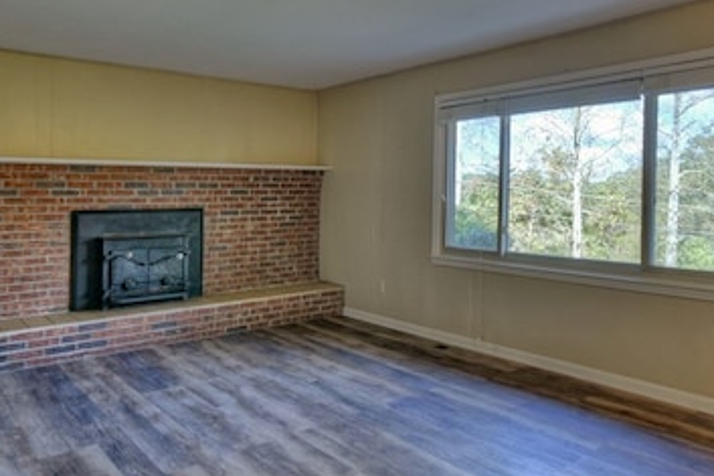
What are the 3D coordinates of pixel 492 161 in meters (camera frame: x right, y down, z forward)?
(1.06, -0.59, 4.48)

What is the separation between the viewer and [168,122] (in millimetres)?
5729

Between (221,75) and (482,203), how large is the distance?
2836 millimetres

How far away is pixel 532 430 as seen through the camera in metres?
3.13

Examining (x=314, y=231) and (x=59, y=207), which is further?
(x=314, y=231)

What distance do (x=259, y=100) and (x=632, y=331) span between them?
422cm

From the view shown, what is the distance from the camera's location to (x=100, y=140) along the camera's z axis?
542 centimetres

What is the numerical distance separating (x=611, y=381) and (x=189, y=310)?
339cm

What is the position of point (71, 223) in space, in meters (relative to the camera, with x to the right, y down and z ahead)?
(-2.24, -0.14, 5.25)

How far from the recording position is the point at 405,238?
5.31m

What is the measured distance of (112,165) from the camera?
533cm

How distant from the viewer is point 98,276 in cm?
534

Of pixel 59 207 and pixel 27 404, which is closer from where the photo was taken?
pixel 27 404

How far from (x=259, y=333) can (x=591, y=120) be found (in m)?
3.35

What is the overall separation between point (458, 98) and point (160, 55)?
241 cm

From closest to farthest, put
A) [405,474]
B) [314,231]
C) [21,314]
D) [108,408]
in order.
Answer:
[405,474], [108,408], [21,314], [314,231]

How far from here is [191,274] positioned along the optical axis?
5783 mm

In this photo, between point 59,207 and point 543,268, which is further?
point 59,207

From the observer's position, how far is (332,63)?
16.6 ft

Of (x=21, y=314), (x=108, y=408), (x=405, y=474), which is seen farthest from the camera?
(x=21, y=314)

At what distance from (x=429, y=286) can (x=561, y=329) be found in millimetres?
1357

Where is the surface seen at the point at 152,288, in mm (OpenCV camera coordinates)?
(-1697, 409, 5526)

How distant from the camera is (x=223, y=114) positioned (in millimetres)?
5995
